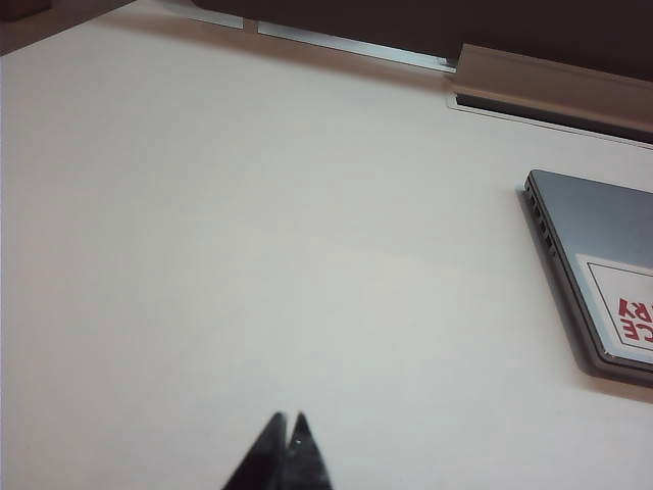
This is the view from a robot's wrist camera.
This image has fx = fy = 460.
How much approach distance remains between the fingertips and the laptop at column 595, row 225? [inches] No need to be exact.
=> That'd be 11 in.
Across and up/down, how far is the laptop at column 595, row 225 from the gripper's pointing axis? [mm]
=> Go 218 mm to the right and 89 mm down.
